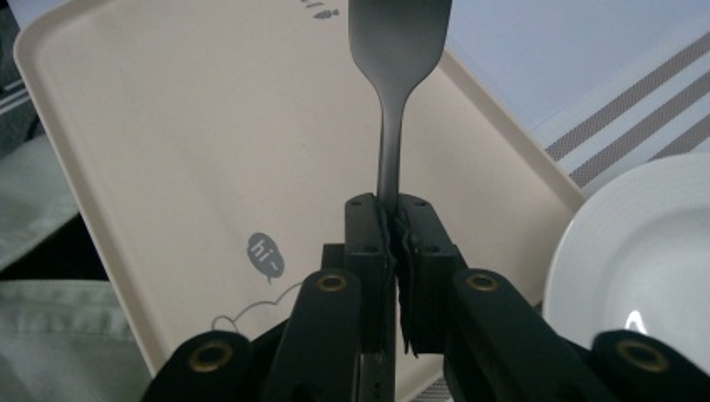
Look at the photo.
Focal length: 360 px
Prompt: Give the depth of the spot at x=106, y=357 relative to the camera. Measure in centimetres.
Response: Roughly 23.1 centimetres from the viewpoint.

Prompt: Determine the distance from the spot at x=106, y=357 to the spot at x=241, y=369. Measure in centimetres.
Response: Best guess: 24.0 centimetres.

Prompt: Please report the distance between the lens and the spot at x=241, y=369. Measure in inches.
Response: 2.1 inches, roughly.

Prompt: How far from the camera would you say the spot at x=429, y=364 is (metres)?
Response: Close to 0.207 metres.

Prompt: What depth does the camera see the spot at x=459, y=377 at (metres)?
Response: I'd estimate 0.071 metres.

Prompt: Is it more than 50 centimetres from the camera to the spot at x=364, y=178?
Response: No

